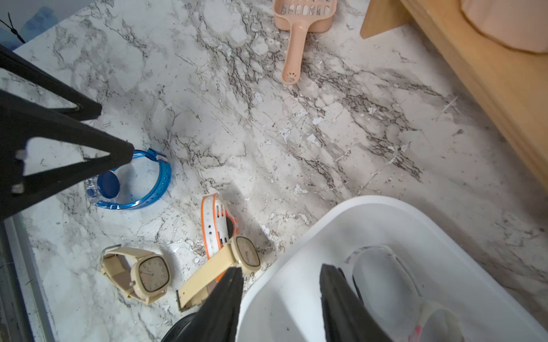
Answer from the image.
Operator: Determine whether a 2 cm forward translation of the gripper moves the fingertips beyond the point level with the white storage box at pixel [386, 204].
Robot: No.
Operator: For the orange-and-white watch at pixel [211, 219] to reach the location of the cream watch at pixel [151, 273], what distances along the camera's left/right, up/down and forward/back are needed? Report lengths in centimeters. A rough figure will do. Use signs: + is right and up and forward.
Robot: -6, -5, 1
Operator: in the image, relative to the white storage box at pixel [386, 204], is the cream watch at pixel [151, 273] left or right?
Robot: left
